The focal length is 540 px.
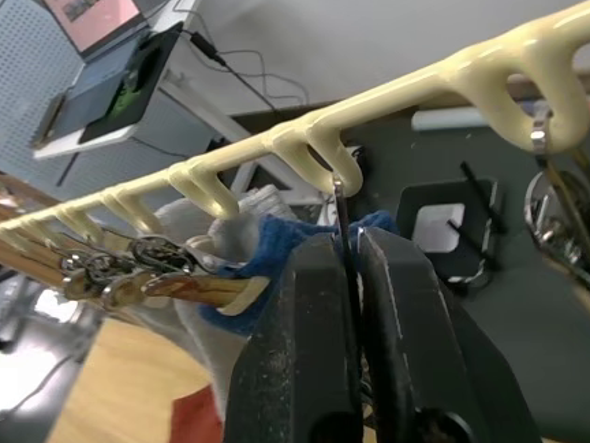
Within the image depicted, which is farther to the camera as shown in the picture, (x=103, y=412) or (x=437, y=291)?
(x=103, y=412)

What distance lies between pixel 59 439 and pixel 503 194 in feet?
2.917

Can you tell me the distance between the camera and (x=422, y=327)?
0.227ft

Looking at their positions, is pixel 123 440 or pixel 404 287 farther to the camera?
pixel 123 440

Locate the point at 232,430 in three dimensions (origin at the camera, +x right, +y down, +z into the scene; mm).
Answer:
(-7, 24, 64)

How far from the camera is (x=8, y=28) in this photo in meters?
1.493

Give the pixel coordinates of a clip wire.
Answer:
(340, 201)

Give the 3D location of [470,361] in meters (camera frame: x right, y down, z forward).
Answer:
(0.022, 0.017, 0.066)

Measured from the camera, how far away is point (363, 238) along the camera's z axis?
9.3cm

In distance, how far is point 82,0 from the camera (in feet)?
4.049

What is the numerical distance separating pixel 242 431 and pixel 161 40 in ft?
3.707

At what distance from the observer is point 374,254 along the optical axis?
0.086 metres

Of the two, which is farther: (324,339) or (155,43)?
(155,43)

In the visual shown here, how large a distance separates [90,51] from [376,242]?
1.398 meters

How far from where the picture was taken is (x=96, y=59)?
1322mm

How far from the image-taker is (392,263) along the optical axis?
3.22 inches

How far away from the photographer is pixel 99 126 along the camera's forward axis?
1111mm

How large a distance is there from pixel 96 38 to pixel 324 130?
134.4 cm
